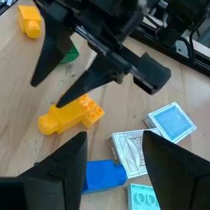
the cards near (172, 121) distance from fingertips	25.9cm
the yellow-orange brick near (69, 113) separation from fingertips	14.9cm
